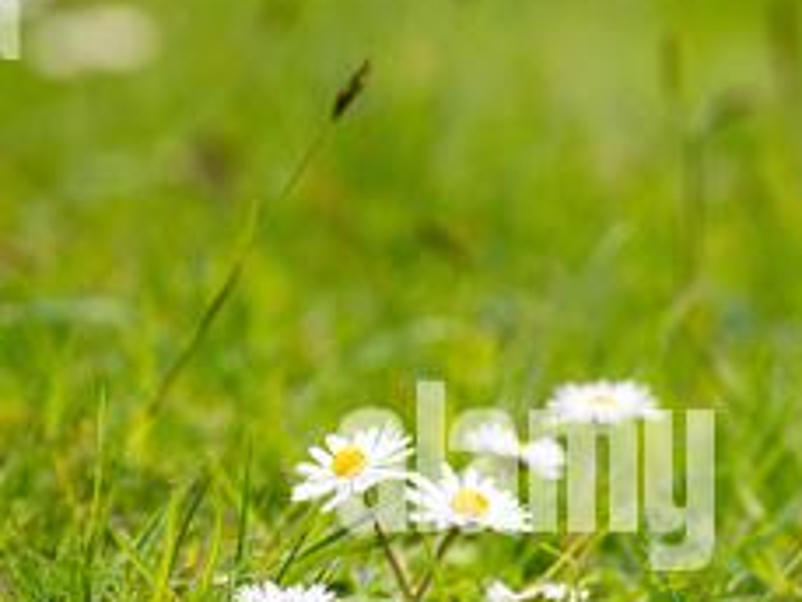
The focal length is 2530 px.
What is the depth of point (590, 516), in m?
0.481
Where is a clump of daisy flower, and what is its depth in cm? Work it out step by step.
Pixel: (96, 40)
Edge pixels: (29, 50), (159, 33)
Apparent span = sqrt((159 - 29)**2 + (50 - 33)**2) = 131 px
Actual span ~ 4.0 cm
Depth = focal length * actual span / apparent span = 2530 * 4.0 / 131 = 77.3 cm
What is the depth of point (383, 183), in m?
0.660
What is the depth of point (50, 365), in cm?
51.2
